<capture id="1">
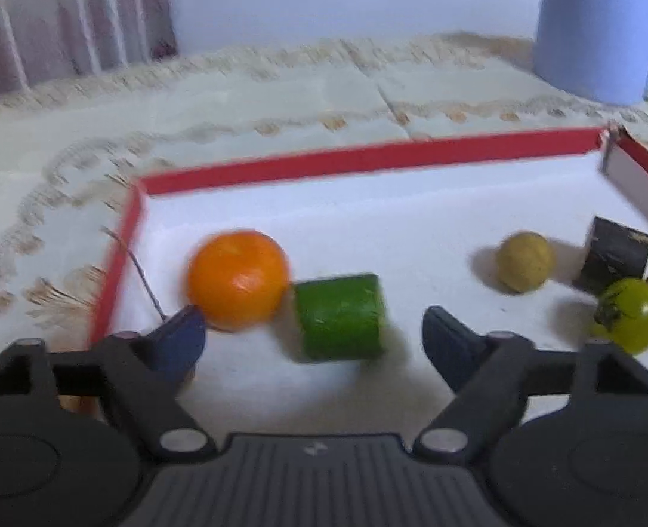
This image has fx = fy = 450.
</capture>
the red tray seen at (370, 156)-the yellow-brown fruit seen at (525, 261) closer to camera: The yellow-brown fruit.
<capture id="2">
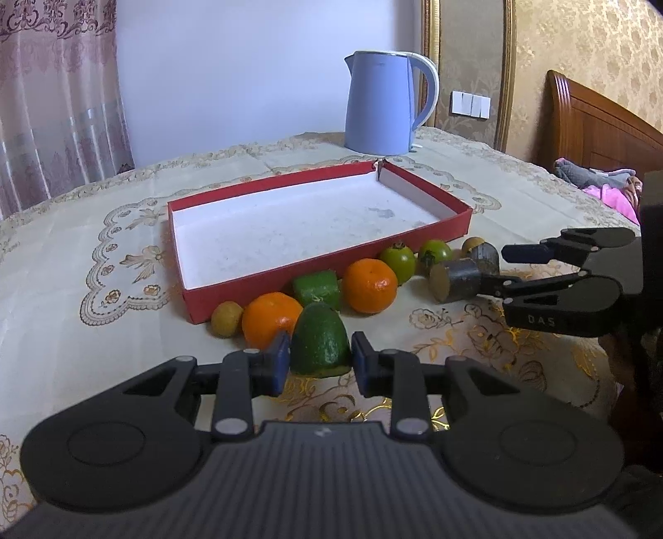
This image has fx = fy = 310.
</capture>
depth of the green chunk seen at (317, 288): 22.3 cm.
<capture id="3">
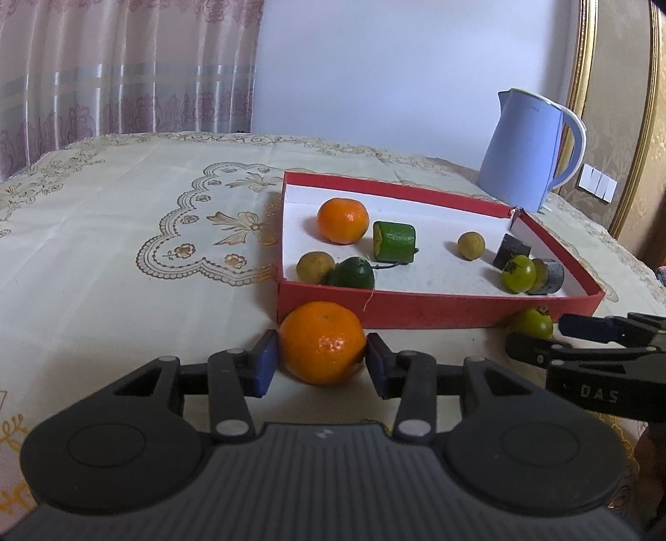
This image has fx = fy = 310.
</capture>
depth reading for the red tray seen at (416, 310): 17.8 cm.
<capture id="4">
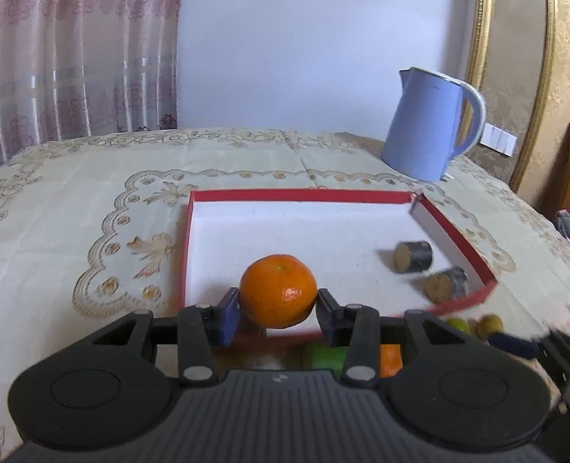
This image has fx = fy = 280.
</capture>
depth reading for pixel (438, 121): 46.1 cm.
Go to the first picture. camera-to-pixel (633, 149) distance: 23.9 cm.
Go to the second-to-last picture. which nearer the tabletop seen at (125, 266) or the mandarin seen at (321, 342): The mandarin.
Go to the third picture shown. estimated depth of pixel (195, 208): 29.0 cm.
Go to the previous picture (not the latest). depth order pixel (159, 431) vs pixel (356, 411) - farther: Pixel (356, 411).
